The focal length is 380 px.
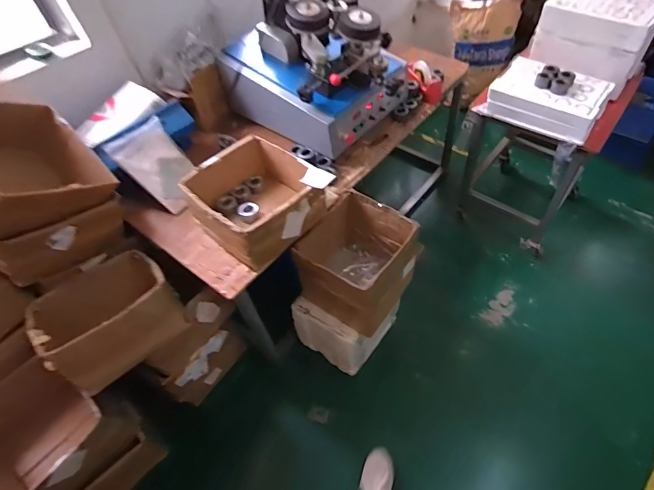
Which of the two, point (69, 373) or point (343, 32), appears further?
point (343, 32)

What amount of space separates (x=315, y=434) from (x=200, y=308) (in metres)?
0.62

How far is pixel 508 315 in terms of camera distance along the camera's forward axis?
1.61 m

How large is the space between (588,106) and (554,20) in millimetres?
418

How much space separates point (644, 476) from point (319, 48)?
6.137 feet

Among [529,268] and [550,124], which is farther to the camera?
[529,268]

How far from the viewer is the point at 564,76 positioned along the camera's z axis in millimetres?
1321

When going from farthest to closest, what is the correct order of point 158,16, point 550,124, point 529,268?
point 529,268 > point 158,16 > point 550,124

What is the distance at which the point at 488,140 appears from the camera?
2.25m

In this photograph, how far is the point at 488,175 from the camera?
90.47 inches

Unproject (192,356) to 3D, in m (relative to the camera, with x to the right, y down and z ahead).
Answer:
(-0.440, 0.374, 1.332)

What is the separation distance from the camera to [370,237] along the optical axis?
1.42 m

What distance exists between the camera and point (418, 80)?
157.6 cm

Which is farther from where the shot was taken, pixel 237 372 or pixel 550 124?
pixel 237 372

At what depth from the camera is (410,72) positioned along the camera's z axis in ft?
5.20

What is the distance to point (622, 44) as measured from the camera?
1.27 meters

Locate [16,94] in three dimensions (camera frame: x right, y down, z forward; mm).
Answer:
(-949, -465, 1292)

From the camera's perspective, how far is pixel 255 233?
3.443ft

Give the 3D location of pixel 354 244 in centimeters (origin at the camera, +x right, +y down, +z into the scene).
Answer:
(11.5, -0.2, 149.5)

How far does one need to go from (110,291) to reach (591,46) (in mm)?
1903

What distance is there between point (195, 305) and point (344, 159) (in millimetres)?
708

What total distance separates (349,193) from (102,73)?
3.176ft

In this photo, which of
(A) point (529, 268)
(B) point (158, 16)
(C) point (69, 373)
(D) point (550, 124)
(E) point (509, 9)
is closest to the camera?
(C) point (69, 373)
